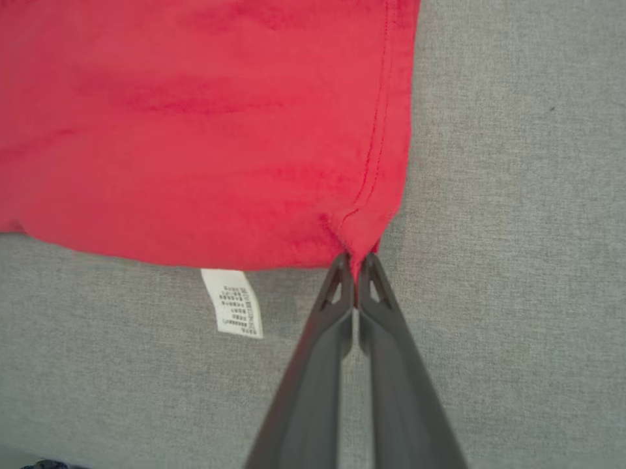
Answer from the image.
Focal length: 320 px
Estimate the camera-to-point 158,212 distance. 18.0 centimeters
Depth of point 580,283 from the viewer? 16.0 centimeters
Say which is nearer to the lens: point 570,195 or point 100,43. point 570,195
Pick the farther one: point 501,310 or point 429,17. point 429,17
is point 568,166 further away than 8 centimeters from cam yep
